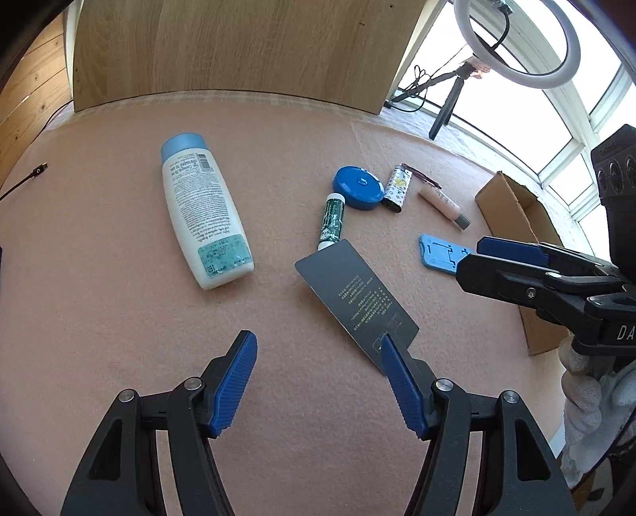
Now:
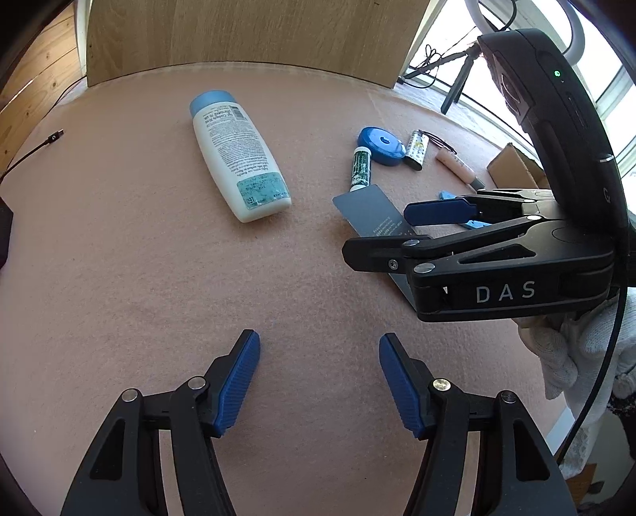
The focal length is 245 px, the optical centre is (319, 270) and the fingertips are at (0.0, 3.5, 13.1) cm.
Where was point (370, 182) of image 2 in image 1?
[340, 237]
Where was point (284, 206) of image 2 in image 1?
[246, 272]
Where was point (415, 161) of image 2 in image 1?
[395, 203]
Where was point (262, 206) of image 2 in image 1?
[222, 274]
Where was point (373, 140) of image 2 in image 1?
[349, 183]
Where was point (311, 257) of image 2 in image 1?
[274, 322]
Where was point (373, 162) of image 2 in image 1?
[348, 208]
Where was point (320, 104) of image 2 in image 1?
[297, 141]
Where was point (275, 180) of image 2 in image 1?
[236, 245]
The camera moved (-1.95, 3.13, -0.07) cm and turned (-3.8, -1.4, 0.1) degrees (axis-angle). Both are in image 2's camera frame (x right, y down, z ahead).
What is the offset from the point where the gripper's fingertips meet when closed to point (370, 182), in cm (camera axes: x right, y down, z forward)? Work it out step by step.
Same point in image 1: (340, 237)
Lens distortion: too large to triangulate
Depth ~ 17.9 cm
Right of the camera ~ 4.0 cm
Down from the camera ~ -6.9 cm
Offset = (right, down, depth) - fingertips = (4.0, -6.9, 17.9) - (0.0, 3.5, 13.1) = (4.0, -10.4, 4.8) cm
Between the fingers? no
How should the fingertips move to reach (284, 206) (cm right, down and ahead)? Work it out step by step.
Same point in image 1: (246, 272)
Lens distortion: small
With the camera's turn undone = (246, 272) rotated by (3.8, 1.4, -0.1) degrees = (252, 256)
Shift in y = 256 - 206 = 50 px
Pixels from centre = 256 - 270 = -14 px
Depth = (focal length * move down - pixels from centre * move ahead) / shift = (245 * 3.13 - (-14) * (-0.07)) / 50 = (766.85 - 0.98) / 50 = 765.87 / 50 = 15.3 cm
Right of the camera ~ -2.3 cm
Down from the camera ~ -4.1 cm
Offset = (right, down, depth) - fingertips = (-2.3, -4.1, 15.3) - (0.0, 3.5, 13.1) = (-2.3, -7.6, 2.2) cm
Between the fingers? no
